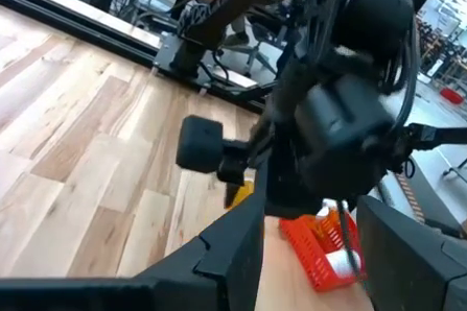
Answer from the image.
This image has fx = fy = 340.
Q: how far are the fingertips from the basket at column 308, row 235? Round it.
Around 40 cm to the basket at column 308, row 235.

